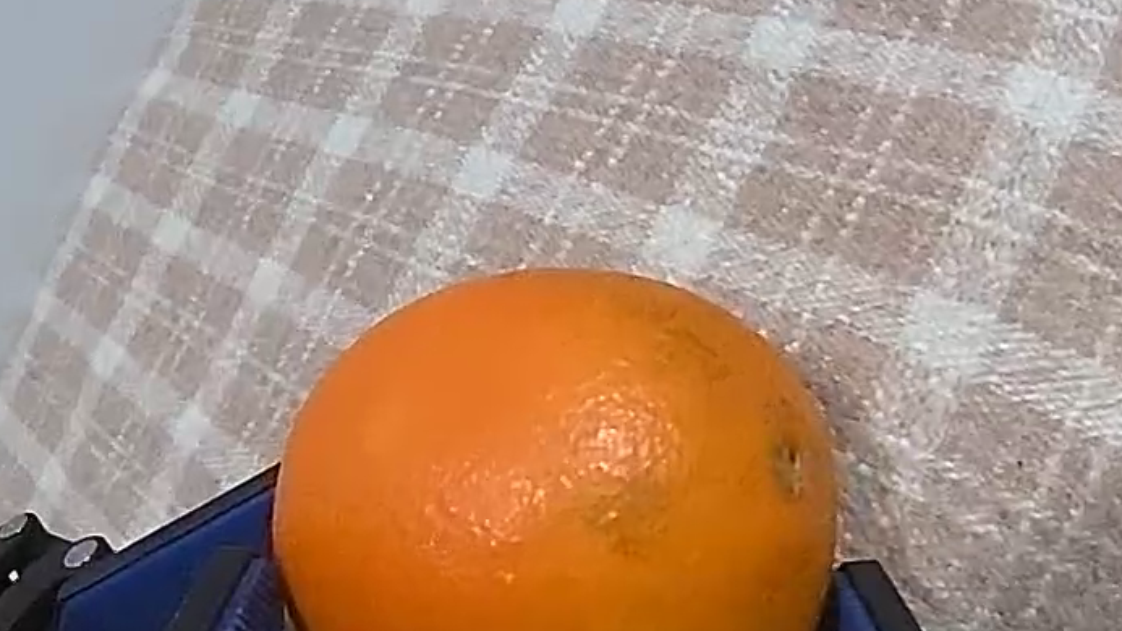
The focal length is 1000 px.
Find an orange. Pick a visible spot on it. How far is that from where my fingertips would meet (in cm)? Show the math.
Where the fingertips would meet: pixel (545, 592), depth ≈ 12.9 cm
Orange: pixel (551, 491), depth ≈ 9.4 cm
Forward = object depth − fingertip depth = 9.4 − 12.9 = -3.5 cm
Right of the fingertips ≈ 0.0 cm
Down from the fingertips ≈ -2.0 cm
Straight-line distance = √(forward² + right² + down²) = √((-3.5)² + 0.0² + (-2.0)²) = 4.0 cm
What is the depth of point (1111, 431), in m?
0.11
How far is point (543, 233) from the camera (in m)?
0.18
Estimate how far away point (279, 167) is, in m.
0.23
